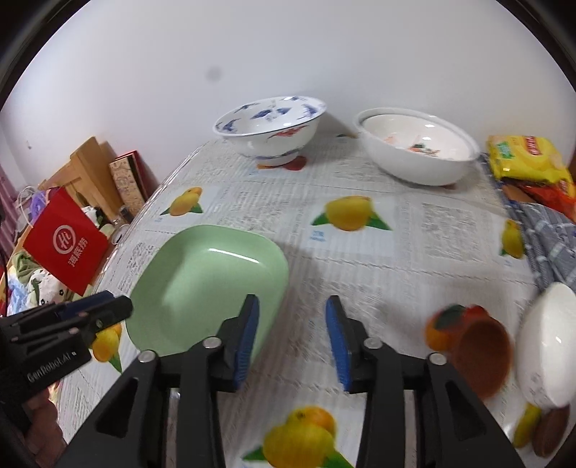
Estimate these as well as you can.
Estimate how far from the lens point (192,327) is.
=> about 18.1 centimetres
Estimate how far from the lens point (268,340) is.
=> about 17.9 centimetres
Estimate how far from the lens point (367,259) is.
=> about 21.5 centimetres
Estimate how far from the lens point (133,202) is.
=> about 62.7 centimetres
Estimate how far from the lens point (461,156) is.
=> about 25.0 centimetres
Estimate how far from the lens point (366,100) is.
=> about 33.4 centimetres
